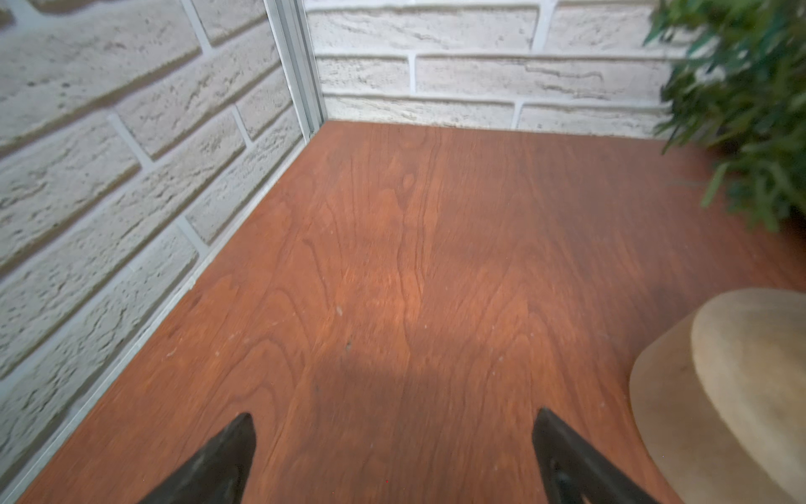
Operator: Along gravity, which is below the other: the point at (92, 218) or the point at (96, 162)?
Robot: Of the point at (92, 218) and the point at (96, 162), the point at (92, 218) is lower.
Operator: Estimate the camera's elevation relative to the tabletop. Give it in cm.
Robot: The lens's height over the tabletop is 17.6 cm.
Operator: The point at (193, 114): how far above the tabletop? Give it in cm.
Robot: Measured up from the tabletop, the point at (193, 114) is at 8.4 cm.
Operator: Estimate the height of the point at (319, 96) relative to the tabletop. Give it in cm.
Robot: The point at (319, 96) is 3.1 cm above the tabletop.
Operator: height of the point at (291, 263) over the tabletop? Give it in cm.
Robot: The point at (291, 263) is 0.0 cm above the tabletop.
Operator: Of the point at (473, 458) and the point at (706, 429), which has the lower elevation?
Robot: The one that's lower is the point at (473, 458).
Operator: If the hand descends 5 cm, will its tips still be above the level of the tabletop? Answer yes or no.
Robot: Yes.
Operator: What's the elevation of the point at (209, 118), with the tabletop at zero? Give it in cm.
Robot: Relative to the tabletop, the height of the point at (209, 118) is 7.4 cm.
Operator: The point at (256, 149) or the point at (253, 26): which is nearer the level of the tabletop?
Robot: Of the point at (256, 149) and the point at (253, 26), the point at (256, 149) is lower.
